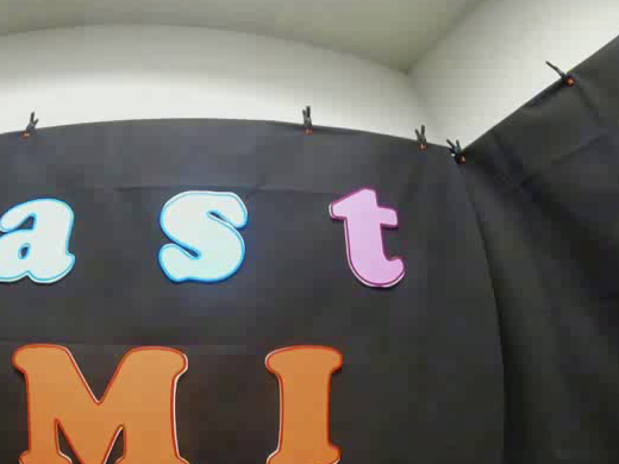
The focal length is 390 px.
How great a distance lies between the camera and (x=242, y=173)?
3.063ft

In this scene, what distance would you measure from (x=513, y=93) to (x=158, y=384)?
1804 millimetres

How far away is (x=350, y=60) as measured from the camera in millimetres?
1917

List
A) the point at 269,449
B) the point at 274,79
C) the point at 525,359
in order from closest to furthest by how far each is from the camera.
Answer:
1. the point at 269,449
2. the point at 525,359
3. the point at 274,79

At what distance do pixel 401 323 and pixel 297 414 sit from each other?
32.6 cm

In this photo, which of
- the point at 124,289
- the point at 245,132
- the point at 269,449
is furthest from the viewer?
the point at 245,132

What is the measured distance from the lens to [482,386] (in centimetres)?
80.1

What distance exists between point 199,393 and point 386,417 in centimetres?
39.3

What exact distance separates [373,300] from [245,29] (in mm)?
1818

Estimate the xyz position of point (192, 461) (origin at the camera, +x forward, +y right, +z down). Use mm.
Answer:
(574, -208, 477)

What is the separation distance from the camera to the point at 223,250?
804 mm

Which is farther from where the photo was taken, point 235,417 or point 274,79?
point 274,79

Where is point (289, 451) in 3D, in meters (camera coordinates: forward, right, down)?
(0.632, -0.025, 0.474)

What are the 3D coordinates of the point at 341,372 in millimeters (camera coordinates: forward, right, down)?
(738, 70, 321)

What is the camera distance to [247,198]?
0.891 m

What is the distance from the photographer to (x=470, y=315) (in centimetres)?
88.3

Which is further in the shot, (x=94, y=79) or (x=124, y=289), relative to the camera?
(x=94, y=79)

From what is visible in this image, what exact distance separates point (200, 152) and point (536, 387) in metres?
1.026

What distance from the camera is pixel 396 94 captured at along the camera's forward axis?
6.145ft

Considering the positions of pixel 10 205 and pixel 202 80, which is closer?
pixel 10 205

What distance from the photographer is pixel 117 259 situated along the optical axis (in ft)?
2.416

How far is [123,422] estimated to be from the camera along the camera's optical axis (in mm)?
573

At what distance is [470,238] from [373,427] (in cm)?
61.4
